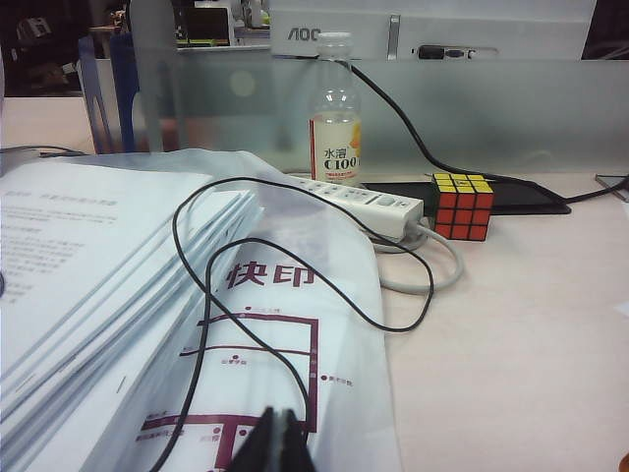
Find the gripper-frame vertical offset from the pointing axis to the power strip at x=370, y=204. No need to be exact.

5 inches down

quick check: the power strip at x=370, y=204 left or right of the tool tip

right

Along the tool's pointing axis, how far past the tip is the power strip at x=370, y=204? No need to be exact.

about 15 inches

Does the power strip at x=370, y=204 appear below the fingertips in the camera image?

no

